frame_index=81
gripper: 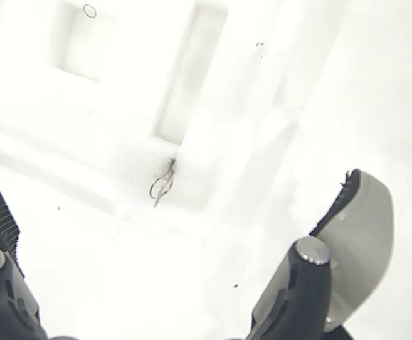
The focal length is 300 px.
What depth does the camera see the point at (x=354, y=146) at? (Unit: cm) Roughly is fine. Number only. 24
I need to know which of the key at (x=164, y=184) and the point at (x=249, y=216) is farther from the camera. point at (x=249, y=216)
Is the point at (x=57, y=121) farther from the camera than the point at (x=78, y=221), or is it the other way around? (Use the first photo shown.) point at (x=78, y=221)
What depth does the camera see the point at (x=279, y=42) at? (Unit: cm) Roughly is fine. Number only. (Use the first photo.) 19
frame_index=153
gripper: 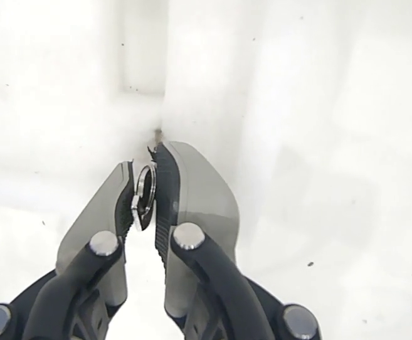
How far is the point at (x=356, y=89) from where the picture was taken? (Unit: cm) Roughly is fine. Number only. 14
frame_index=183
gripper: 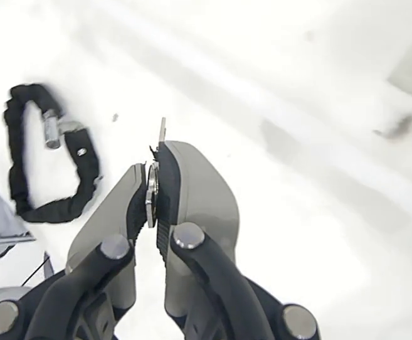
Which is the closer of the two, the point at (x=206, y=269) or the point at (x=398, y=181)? point at (x=206, y=269)
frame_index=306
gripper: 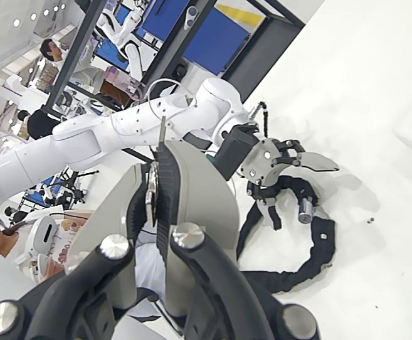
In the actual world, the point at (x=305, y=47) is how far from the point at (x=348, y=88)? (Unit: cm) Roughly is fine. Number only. 21
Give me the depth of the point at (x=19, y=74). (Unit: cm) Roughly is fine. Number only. 518
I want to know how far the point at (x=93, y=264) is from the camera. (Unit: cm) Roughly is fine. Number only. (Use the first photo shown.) 28
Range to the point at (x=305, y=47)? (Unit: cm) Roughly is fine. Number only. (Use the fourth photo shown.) 70
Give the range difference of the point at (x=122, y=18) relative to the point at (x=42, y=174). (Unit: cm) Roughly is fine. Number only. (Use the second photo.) -4
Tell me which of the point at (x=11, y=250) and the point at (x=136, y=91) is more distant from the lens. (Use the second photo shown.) point at (x=11, y=250)
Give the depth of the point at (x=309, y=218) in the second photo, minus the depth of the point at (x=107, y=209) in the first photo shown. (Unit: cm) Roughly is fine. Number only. -9
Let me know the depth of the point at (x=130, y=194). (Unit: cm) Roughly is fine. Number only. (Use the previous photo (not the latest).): 11
